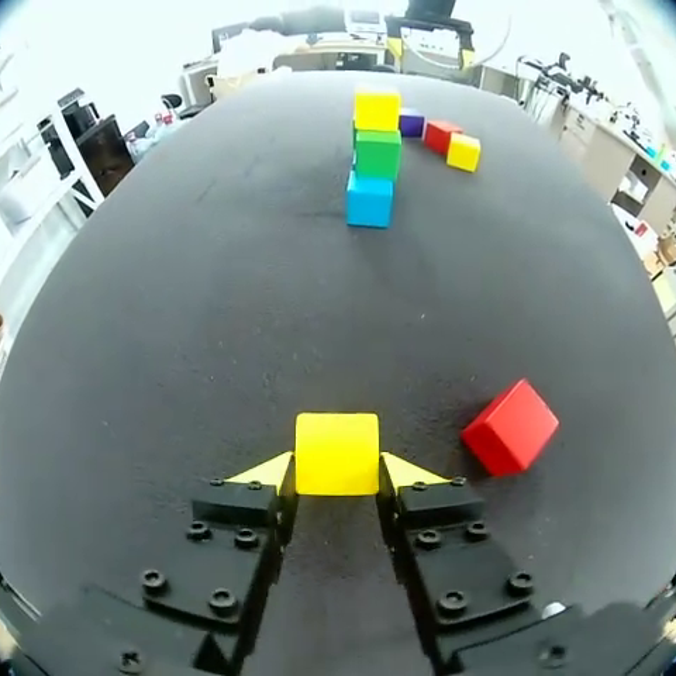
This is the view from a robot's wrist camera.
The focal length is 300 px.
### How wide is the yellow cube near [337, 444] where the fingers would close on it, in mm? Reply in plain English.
The real-world width of the yellow cube near [337, 444] is close to 31 millimetres.

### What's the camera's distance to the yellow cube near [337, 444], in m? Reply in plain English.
In camera coordinates, the yellow cube near [337, 444] has a depth of 0.105 metres.

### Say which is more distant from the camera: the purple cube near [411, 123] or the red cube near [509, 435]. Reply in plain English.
Between the purple cube near [411, 123] and the red cube near [509, 435], the more distant from the lens is the purple cube.

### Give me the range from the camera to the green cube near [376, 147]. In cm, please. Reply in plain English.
Looking through the camera, the green cube near [376, 147] is about 16.1 centimetres away.

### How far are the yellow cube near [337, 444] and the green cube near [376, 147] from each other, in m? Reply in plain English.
Measured in 3D, the distance from the yellow cube near [337, 444] to the green cube near [376, 147] is 0.176 metres.

